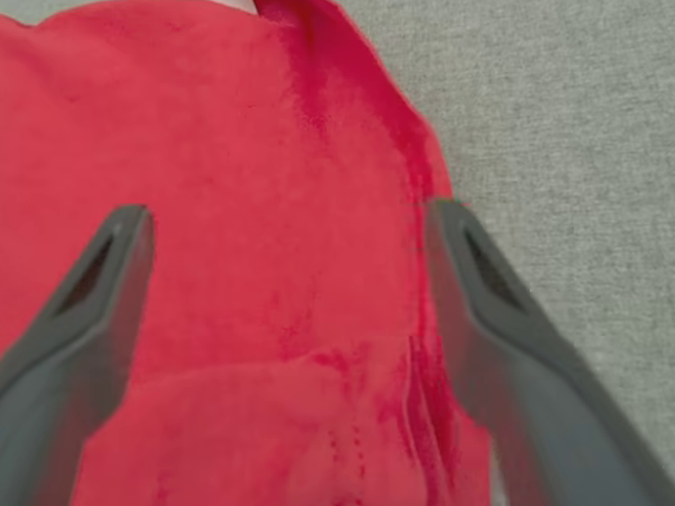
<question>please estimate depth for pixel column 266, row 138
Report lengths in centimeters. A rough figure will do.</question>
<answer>20</answer>
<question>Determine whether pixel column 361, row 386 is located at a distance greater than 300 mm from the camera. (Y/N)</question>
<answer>N.</answer>
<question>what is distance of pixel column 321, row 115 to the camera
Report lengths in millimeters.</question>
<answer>204</answer>
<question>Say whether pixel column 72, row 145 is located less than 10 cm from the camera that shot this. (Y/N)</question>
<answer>N.</answer>
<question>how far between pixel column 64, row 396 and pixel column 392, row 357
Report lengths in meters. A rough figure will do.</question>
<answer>0.09</answer>
